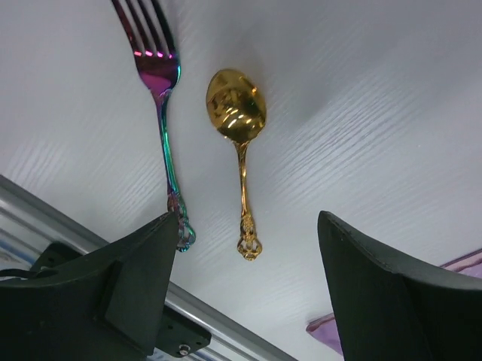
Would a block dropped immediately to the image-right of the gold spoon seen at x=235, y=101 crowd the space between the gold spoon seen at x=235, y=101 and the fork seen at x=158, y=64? No.
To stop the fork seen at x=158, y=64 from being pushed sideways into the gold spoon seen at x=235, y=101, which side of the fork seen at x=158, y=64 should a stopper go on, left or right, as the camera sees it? Right.
